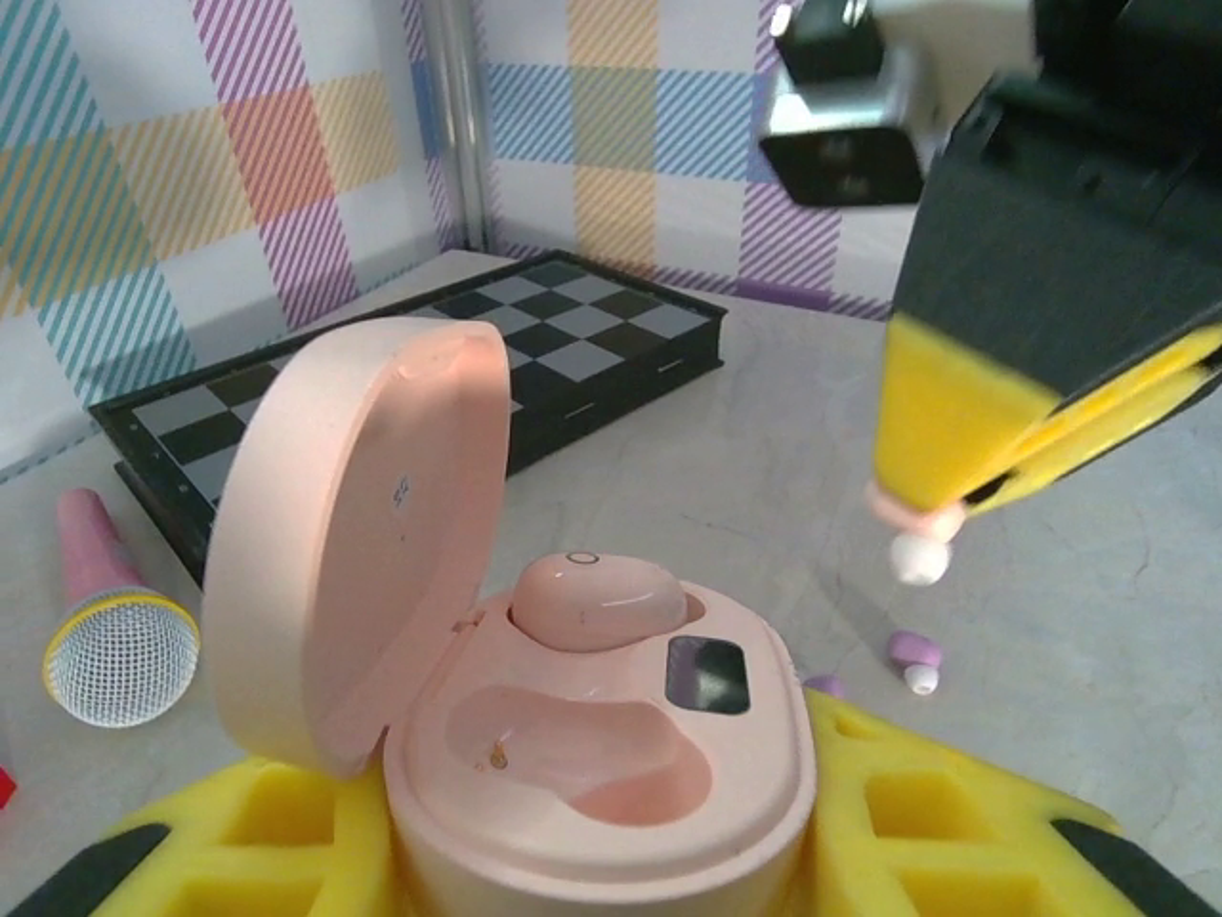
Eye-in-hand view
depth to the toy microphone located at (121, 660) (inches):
11.0
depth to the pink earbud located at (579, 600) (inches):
3.2
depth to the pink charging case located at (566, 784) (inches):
2.5
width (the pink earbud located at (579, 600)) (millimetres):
11
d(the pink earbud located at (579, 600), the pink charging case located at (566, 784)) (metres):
0.022
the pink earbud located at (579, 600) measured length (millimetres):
20
